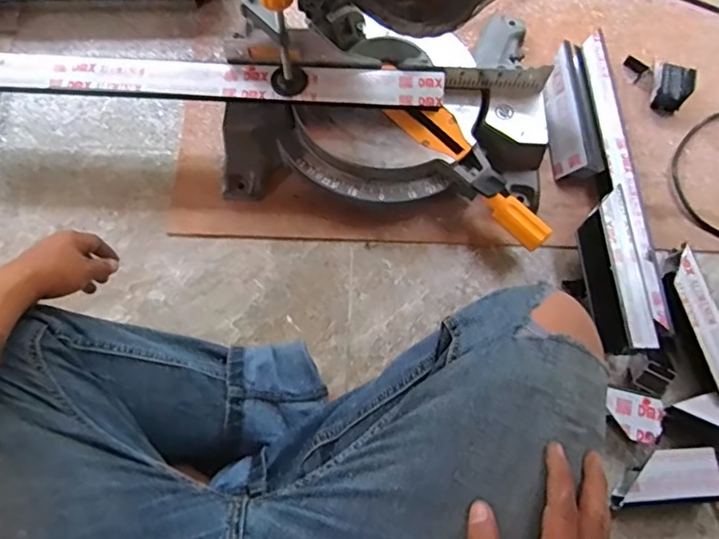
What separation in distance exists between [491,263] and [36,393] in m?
0.579

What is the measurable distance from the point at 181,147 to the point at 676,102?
764mm

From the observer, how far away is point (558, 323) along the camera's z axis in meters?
0.483

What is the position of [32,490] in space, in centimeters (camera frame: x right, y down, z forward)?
(-27.9, 18.8, 44.7)

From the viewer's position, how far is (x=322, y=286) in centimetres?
75.4

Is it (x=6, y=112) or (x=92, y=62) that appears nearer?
(x=92, y=62)

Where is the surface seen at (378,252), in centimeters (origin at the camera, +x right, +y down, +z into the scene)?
(2.7, -2.5, 76.9)

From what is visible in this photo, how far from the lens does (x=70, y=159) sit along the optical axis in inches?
31.52

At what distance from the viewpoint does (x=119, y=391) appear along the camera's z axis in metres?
0.545

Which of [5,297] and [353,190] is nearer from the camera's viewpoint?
[5,297]

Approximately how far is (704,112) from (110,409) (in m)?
0.940

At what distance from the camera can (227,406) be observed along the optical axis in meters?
0.584

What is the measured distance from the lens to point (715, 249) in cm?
79.4

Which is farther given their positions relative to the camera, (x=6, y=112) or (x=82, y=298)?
(x=6, y=112)

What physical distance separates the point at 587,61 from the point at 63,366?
0.840 meters

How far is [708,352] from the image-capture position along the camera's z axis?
69.4cm

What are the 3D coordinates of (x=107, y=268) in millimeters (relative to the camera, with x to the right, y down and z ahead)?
(-303, -1, 628)

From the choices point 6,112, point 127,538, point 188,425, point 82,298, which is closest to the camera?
point 127,538

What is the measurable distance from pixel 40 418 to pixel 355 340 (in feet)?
1.250

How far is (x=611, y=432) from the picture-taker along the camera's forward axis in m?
0.709

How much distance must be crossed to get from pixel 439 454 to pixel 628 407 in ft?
1.146

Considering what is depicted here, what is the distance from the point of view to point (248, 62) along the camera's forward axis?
71.5 centimetres

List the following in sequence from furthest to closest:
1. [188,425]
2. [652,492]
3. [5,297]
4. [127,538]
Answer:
[652,492]
[188,425]
[5,297]
[127,538]
